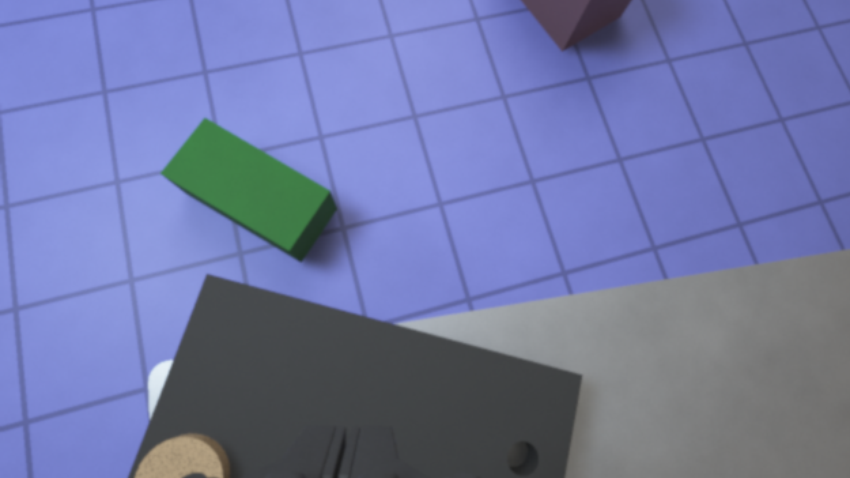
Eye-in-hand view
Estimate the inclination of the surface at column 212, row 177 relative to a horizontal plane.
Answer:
0°
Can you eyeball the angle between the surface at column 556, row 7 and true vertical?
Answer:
0°
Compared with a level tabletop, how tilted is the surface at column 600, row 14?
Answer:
90°
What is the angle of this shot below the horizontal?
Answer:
76°
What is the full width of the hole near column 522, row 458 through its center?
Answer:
1.4 cm
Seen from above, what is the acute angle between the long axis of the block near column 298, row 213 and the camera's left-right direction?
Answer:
30°
